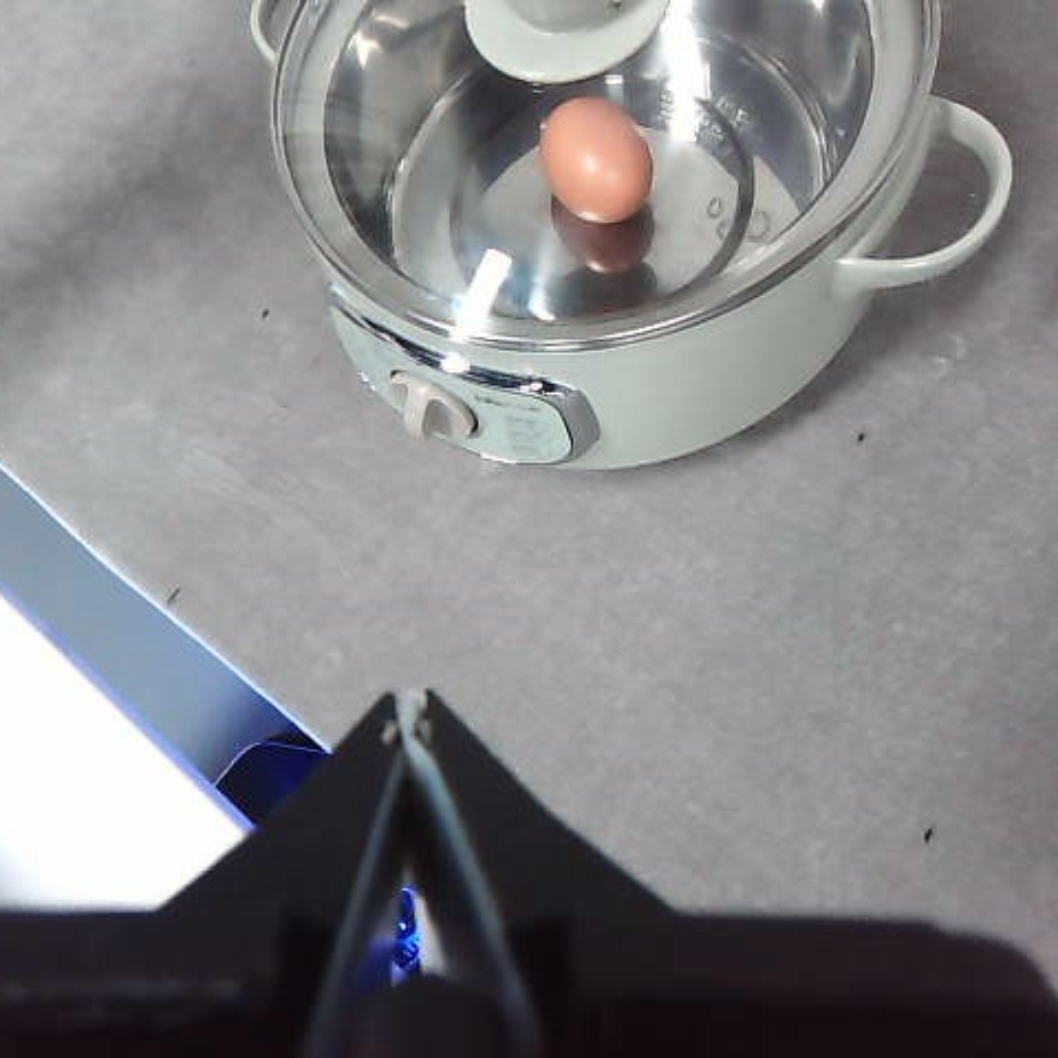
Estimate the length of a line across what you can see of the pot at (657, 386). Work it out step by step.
Actual size ≈ 23.6 cm
Edge pixels: (307, 235), (990, 235)
Size in pixels = 990 - 307 = 683 px
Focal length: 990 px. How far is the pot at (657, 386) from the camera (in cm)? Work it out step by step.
Distance from the camera = focal length · actual size / size in pixels = 990 · 23.6 / 683 = 34.2 cm
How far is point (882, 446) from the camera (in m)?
0.436
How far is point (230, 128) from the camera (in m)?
0.578
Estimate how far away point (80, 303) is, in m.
0.565
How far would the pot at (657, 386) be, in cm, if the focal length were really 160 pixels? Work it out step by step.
Distance from the camera = focal length · actual size / size in pixels = 160 · 23.6 / 683 = 5.5 cm
